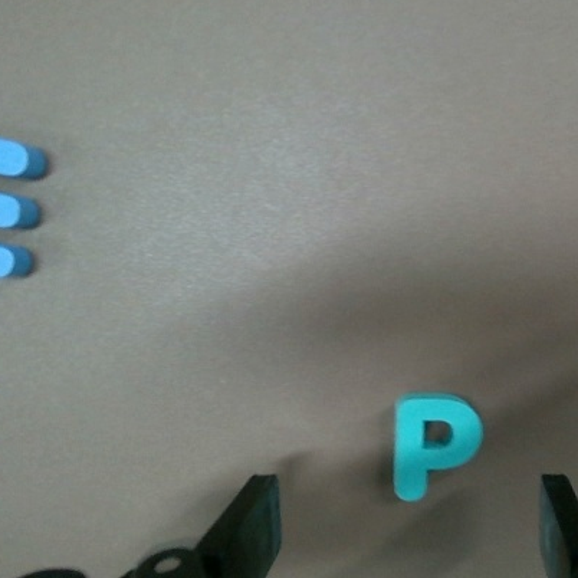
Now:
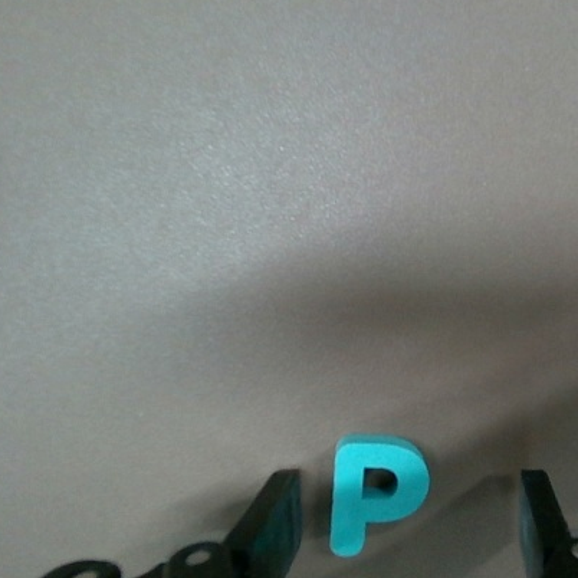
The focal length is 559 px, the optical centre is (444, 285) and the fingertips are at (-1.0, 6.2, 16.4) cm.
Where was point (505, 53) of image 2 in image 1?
[532, 46]
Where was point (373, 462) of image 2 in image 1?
[431, 415]
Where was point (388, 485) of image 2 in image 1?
[445, 435]
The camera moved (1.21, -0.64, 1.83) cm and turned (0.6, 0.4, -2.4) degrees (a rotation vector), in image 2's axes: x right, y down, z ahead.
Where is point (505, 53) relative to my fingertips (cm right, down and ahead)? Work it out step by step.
In image 1: (532, 46)
Lens distortion: small
Corrected for the turn = (532, 46) rotated by (-0.6, -0.4, 2.4) degrees = (537, 57)
Disparity in x = 537 - 505 = 32 px
Pixels from centre = 537 - 444 = 93 px
Depth = (focal length × move right - pixels from centre × move ahead) / disparity = (559 × 1.21 - 93 × 1.83) / 32 = (676.39 - 170.19) / 32 = 506.2 / 32 = 15.8 cm
Right of the camera = (x - centre x) × depth / focal length = (505 - 444) × 15.8 / 559 = 1.7 cm
Down from the camera = (y - centre y) × depth / focal length = (53 - 285) × 15.8 / 559 = -6.6 cm
From the fingertips = (right, down, depth) - fingertips = (1.7, -6.6, 15.8) - (-1.0, 6.2, 16.4) = (2.7, -12.8, -0.6) cm
Between the fingers? no
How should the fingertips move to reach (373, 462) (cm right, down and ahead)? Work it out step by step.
In image 1: (431, 415)
Lens distortion: small
Corrected for the turn = (431, 415) rotated by (-0.6, -0.4, 2.4) degrees = (421, 420)
Disparity in x = 421 - 373 = 48 px
Pixels from centre = 421 - 444 = -23 px
Depth = (focal length × move right - pixels from centre × move ahead) / disparity = (559 × 1.21 - (-23) × 1.83) / 48 = (676.39 - (-42.09)) / 48 = 718.48 / 48 = 15.0 cm
Right of the camera = (x - centre x) × depth / focal length = (373 - 444) × 15.0 / 559 = -1.9 cm
Down from the camera = (y - centre y) × depth / focal length = (462 - 285) × 15.0 / 559 = 4.7 cm
From the fingertips = (right, down, depth) - fingertips = (-1.9, 4.7, 15.0) - (-1.0, 6.2, 16.4) = (-0.9, -1.5, -1.4) cm
Between the fingers? maybe
